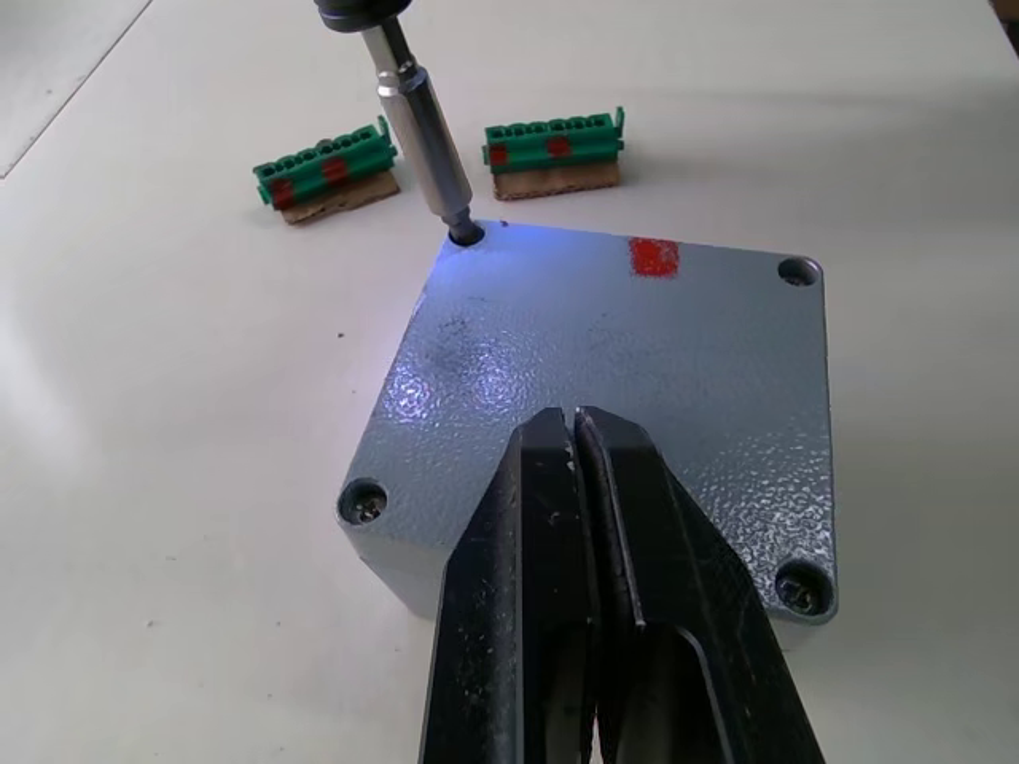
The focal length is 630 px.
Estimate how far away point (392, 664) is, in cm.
14.3
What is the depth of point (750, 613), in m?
0.062
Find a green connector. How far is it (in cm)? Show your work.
Location: (295, 179)
Edge pixels: (317, 144), (334, 186)
Size in pixels = √((334 − 317)² + (186 − 144)²) = 45 px
Real size ≈ 1.5 cm
Depth = focal length × real size / size in pixels = 630 × 1.5 / 45 = 21.0 cm
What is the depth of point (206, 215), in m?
0.229
